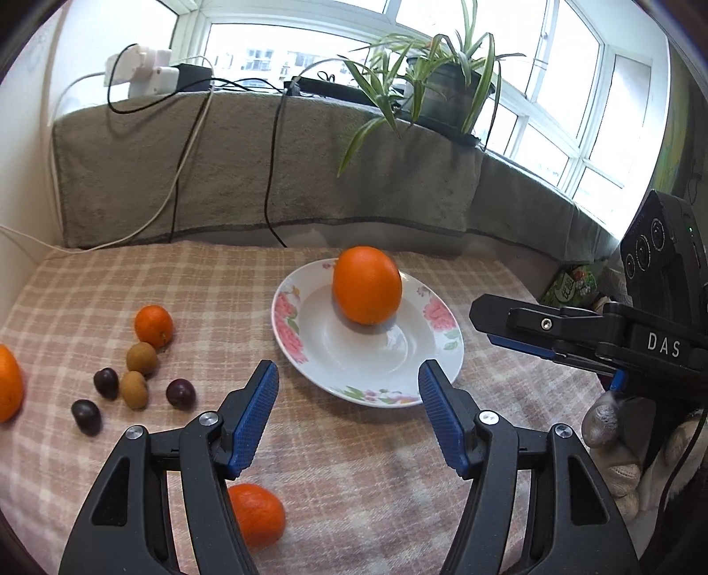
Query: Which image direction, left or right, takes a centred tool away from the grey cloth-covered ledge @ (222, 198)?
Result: right
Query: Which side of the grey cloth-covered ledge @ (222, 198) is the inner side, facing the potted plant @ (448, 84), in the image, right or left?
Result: right
